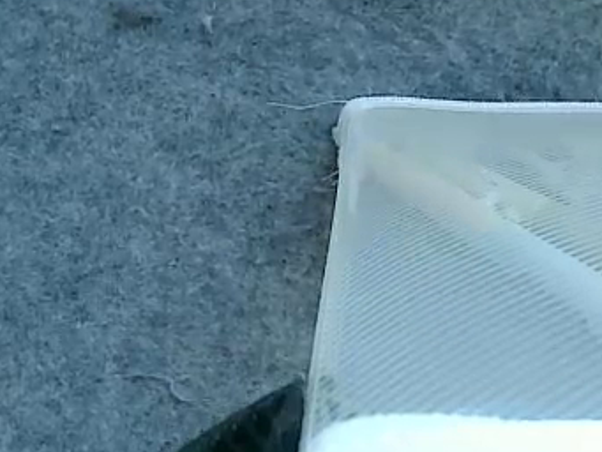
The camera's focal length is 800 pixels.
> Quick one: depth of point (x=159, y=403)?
29.1 centimeters, roughly.
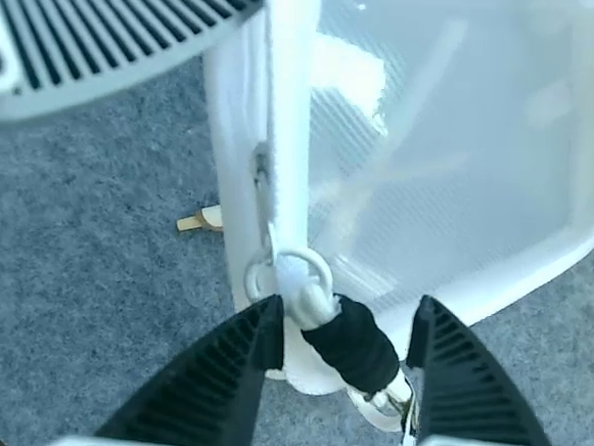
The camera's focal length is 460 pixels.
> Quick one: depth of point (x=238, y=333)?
10.8 centimeters, roughly.
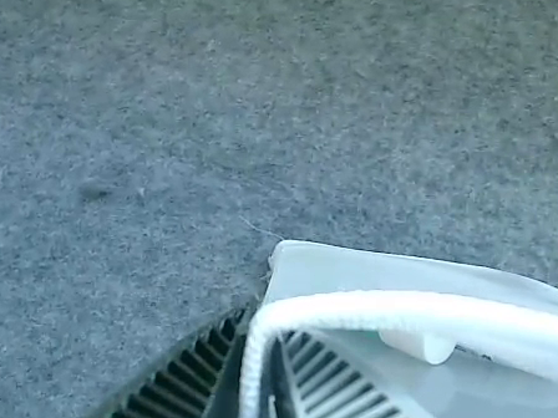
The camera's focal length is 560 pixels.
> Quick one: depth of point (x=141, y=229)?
31.7 centimeters, roughly.
